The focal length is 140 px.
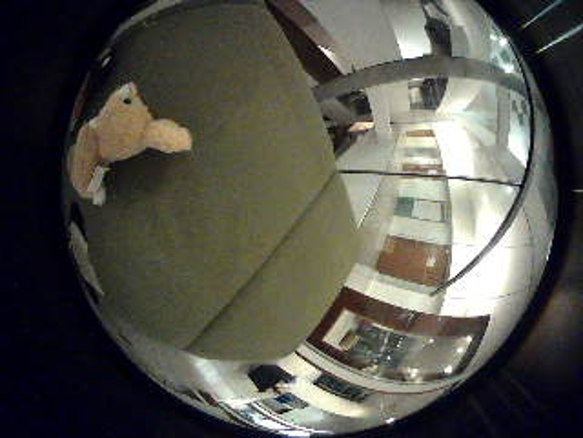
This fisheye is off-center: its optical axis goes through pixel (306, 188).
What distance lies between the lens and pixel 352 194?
105.02 inches

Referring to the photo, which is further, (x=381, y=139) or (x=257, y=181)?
(x=381, y=139)

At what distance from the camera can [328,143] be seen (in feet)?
1.382

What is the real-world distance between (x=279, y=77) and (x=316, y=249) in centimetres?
47.5

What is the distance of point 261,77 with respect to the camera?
0.225m

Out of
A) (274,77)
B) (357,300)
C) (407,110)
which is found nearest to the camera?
(274,77)

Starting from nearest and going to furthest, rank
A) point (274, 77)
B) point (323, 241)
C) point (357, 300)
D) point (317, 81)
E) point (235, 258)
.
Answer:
1. point (235, 258)
2. point (274, 77)
3. point (323, 241)
4. point (357, 300)
5. point (317, 81)

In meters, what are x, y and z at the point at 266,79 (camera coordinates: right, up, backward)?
(-0.088, 0.223, -0.236)

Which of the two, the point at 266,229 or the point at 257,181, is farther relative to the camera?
the point at 266,229

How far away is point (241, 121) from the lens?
0.213m

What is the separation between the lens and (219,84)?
17.0 centimetres

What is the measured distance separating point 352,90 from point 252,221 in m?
5.014

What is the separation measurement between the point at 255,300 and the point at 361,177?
3.067m

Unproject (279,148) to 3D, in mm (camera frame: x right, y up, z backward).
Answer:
(-62, 78, -282)

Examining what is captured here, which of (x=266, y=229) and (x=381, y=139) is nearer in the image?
(x=266, y=229)

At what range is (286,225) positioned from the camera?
1.030 feet

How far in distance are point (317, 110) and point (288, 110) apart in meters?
0.116

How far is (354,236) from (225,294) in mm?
588

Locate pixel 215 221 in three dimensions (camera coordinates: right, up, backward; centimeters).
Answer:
(-15.2, -5.9, -19.3)

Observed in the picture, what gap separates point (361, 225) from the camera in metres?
2.064

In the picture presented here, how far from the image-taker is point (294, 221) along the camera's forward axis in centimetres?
33.2

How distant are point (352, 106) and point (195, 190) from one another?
712.4 centimetres

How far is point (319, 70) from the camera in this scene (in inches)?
160.71
